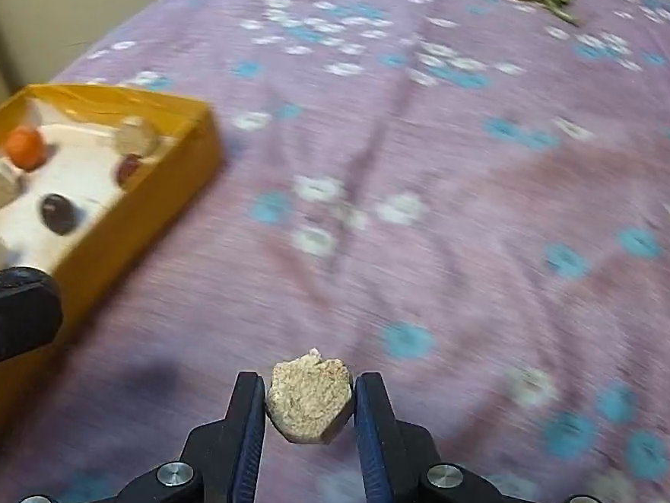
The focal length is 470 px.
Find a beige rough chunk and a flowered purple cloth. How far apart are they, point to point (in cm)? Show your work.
Beige rough chunk: at (309, 401), depth ≈ 11.1 cm
Flowered purple cloth: at (566, 236), depth ≈ 20.7 cm
Offset across the image ≈ 13.8 cm
Depth offset = 20.7 - 11.1 = 9.6 cm
Straight-line distance = sqrt(offset across the image^2 + depth offset^2) = sqrt(13.8^2 + 9.6^2) = 16.8 cm
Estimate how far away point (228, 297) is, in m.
0.217
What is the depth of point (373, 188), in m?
0.248
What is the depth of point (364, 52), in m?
0.362
